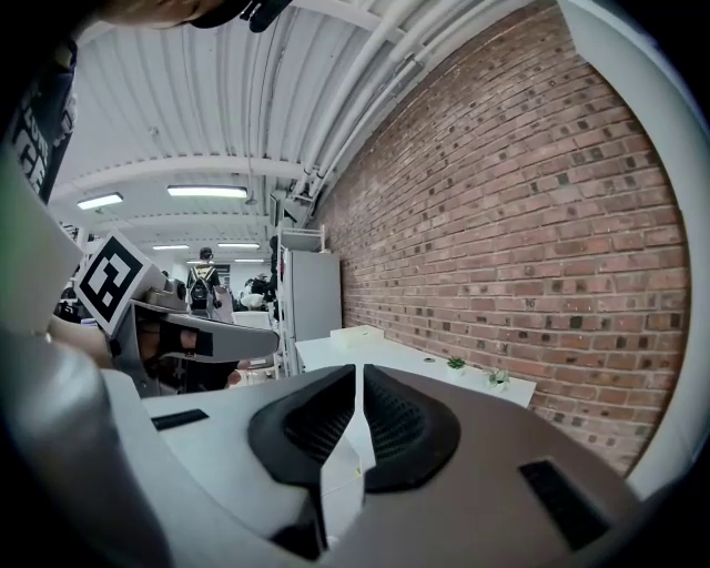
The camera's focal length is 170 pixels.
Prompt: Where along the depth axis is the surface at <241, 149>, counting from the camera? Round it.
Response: 1.6 m

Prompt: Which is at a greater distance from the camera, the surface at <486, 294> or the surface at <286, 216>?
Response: The surface at <286, 216>

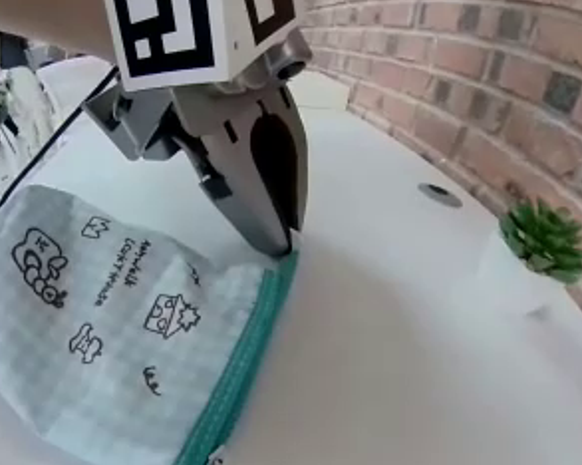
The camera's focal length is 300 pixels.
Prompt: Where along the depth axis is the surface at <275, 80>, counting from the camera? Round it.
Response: 0.2 m

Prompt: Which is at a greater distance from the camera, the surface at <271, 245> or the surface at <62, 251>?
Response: The surface at <271, 245>

